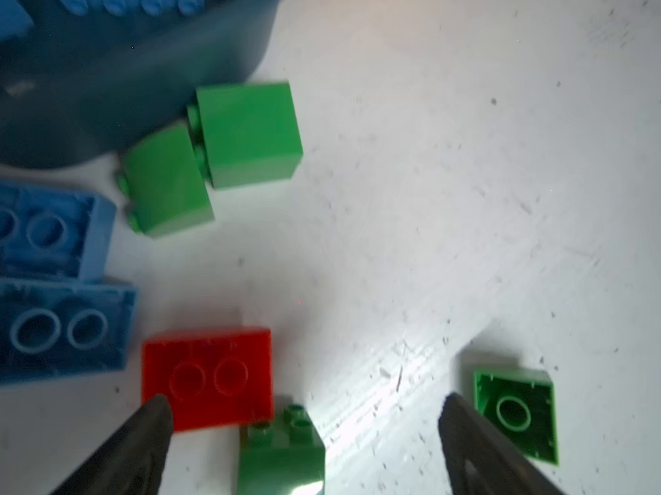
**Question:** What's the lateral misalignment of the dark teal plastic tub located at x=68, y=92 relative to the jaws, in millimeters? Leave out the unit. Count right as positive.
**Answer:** -61

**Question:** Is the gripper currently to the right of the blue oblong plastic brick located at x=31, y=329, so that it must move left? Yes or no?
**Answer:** yes

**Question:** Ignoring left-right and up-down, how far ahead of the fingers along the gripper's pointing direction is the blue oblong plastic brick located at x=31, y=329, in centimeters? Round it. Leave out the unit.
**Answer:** 2

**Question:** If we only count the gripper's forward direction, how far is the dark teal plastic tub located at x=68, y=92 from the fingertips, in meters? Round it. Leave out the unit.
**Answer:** 0.03

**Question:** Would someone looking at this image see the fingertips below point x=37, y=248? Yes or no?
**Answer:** yes

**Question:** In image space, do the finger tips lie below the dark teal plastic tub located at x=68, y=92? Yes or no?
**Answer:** yes

